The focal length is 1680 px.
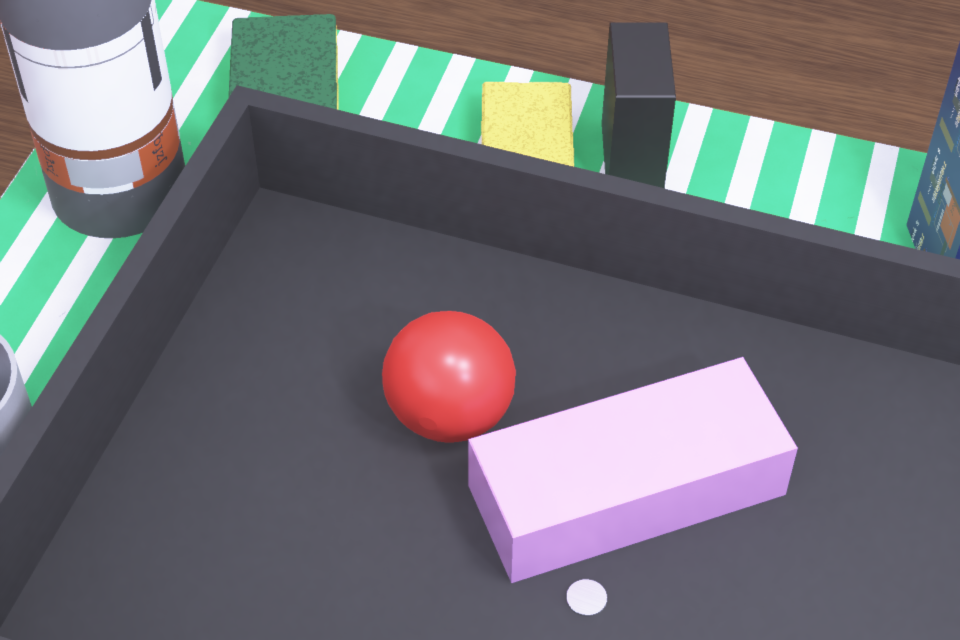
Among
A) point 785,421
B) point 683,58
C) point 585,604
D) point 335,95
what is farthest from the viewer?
point 683,58

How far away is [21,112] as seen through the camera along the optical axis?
2.22 m

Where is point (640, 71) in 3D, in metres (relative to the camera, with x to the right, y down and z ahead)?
(0.098, -0.152, 1.026)

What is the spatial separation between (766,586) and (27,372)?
17.43 inches

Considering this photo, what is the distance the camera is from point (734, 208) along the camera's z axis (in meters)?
0.97

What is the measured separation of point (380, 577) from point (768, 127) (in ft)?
1.40

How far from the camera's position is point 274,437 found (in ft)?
3.13

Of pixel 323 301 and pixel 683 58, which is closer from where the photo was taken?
pixel 323 301

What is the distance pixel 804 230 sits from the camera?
3.150ft

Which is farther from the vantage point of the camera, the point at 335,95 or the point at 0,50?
the point at 0,50

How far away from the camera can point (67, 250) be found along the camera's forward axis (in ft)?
3.44

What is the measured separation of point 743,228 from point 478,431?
194 millimetres

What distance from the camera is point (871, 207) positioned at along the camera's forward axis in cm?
107.5

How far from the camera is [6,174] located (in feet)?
7.03

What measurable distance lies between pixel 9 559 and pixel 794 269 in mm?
465

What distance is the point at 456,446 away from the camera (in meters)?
0.95

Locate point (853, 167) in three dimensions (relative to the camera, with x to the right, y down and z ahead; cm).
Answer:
(24.4, -10.0, 109.8)
